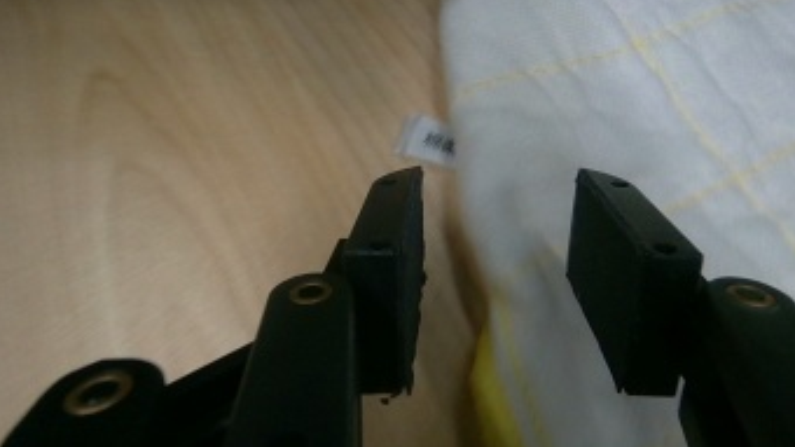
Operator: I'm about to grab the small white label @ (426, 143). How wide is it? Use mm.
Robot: About 14 millimetres
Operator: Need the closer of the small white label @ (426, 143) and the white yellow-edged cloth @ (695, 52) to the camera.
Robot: The small white label
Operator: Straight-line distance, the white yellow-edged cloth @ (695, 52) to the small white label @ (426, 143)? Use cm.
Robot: About 8.9 centimetres
